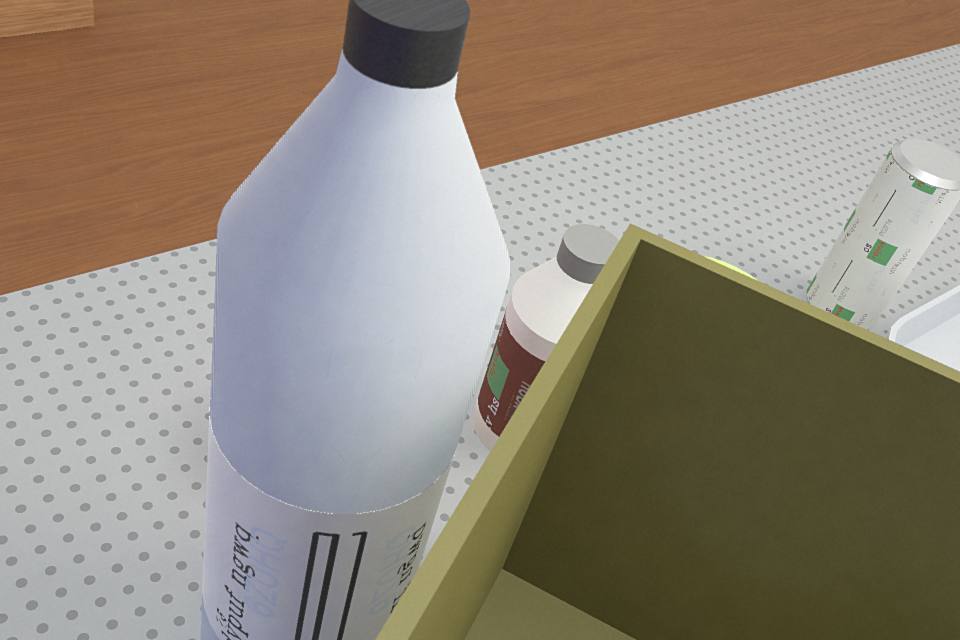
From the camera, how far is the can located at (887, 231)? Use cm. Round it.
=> 64
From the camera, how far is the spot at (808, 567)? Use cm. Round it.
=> 41
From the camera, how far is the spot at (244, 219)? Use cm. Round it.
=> 27
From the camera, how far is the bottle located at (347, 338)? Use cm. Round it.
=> 26
